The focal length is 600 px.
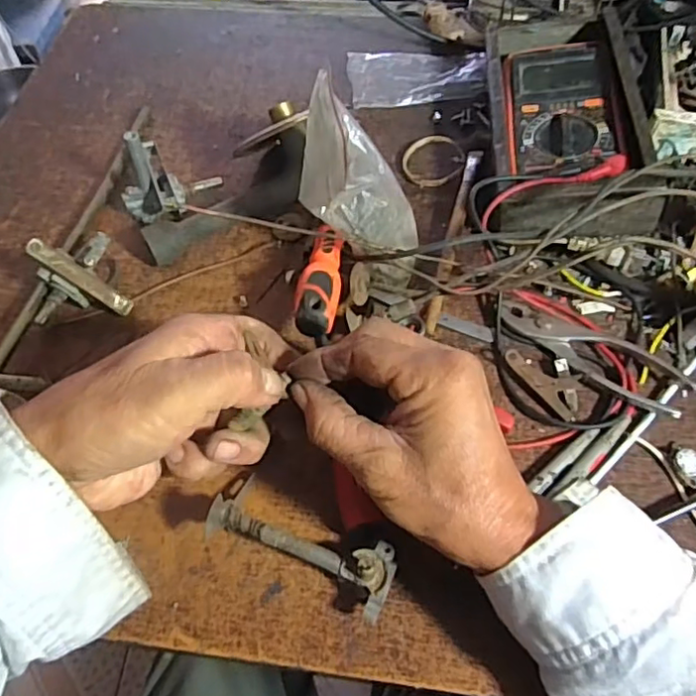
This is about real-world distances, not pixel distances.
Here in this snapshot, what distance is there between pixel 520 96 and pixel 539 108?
22 millimetres

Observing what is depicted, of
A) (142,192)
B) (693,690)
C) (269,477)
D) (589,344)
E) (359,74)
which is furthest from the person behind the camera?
(359,74)

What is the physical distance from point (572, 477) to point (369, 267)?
19.1cm

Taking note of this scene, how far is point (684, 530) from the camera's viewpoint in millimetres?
349

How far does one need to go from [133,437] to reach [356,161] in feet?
0.788

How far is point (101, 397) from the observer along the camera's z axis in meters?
0.250

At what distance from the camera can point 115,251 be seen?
464 millimetres

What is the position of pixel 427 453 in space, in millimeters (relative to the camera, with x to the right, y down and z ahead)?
(35, 46, 263)

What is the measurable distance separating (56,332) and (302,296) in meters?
0.191

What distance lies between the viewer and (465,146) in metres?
0.503

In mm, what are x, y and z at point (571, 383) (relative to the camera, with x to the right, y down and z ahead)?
(144, 23, 389)

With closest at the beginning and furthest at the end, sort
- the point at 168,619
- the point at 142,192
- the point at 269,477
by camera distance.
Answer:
the point at 168,619
the point at 269,477
the point at 142,192

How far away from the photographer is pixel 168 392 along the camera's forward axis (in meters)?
0.250

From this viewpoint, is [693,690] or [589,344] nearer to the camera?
[693,690]

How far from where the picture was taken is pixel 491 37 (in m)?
0.519

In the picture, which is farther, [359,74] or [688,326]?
[359,74]

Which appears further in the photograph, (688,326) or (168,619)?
(688,326)

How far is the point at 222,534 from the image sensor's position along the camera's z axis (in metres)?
0.353

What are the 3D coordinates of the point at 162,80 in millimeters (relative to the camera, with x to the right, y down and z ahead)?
(-180, -258, 583)

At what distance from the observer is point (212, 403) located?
0.260 meters

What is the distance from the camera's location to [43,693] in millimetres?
1031

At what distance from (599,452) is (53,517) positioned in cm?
29.8
